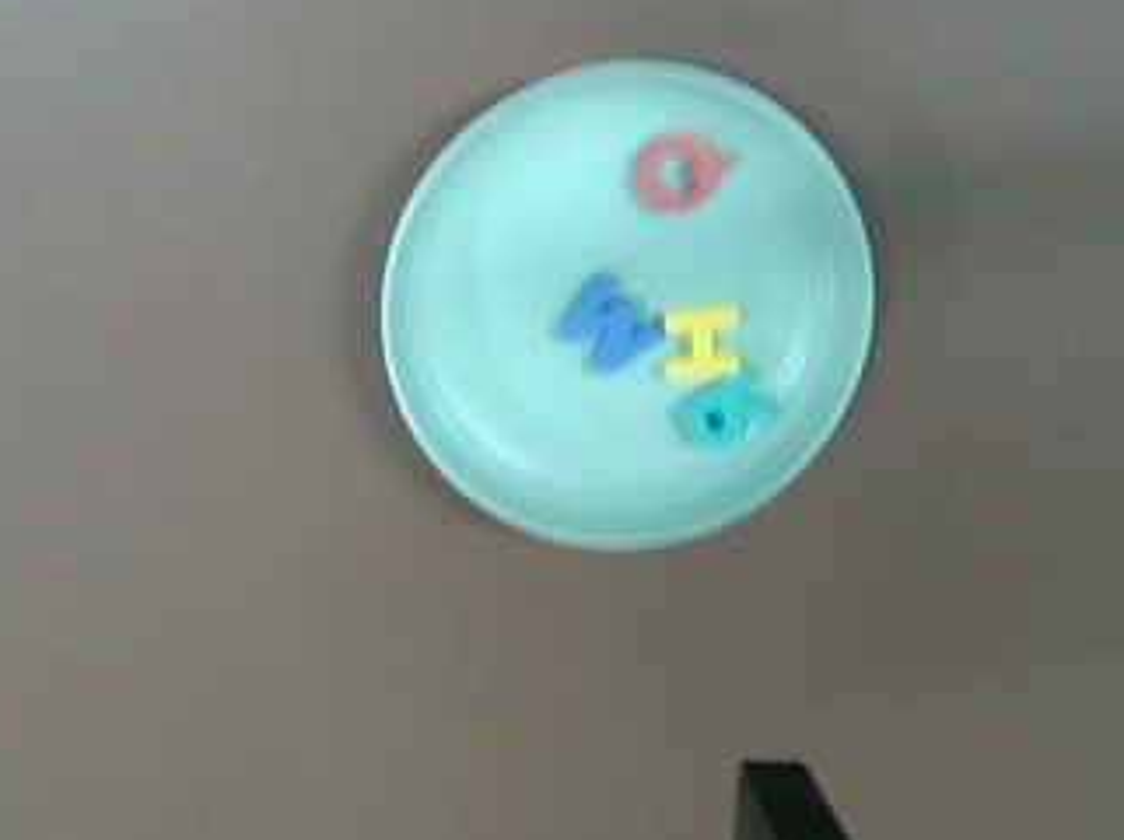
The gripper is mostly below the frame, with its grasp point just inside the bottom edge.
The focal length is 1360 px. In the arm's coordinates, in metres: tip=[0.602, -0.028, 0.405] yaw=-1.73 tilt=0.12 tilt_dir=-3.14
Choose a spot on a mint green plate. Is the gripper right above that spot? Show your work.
Mint green plate: pixel (565, 449)
Going straight down, the gripper lands at: (379, 268)
Error right in the picture: about 0.078 m
Error up in the picture: about -0.080 m
Picture right, in the arm's axes = (cos(yaw), sin(yaw)) = (cos(-1.73), sin(-1.73)) = (-0.159, -0.987)
Picture up, in the arm's axes = (-sin(yaw), cos(yaw)) = (0.987, -0.159)
Move = error right * picture right + error up * picture up = 0.078 * (-0.159, -0.987) + (-0.080) * (0.987, -0.159) = (-0.091, -0.064) m
Goal = tip + move = (0.602, -0.028) + (-0.091, -0.064) = (0.511, -0.092) m
Length of the move = sqrt((-0.091)^2 + (-0.064)^2) = 0.111 m
Lined up (within 0.02 m)? 0.111 >= 0.02, so no
